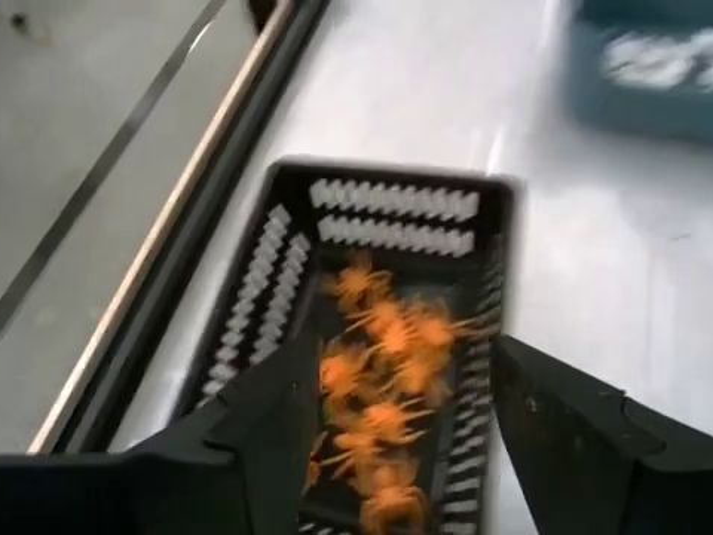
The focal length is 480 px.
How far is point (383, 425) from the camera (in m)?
0.20
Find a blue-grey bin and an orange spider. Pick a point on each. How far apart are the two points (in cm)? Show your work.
Blue-grey bin: pixel (689, 113), depth ≈ 23.4 cm
Orange spider: pixel (360, 287), depth ≈ 23.1 cm
Gap in the image plane ≈ 18.3 cm
Depth gap = 23.4 - 23.1 = 0.3 cm
Distance = √(gap in the image plane² + depth gap²) = √(18.3² + 0.3²) = 18.3 cm
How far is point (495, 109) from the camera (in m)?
0.28
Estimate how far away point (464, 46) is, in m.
0.31
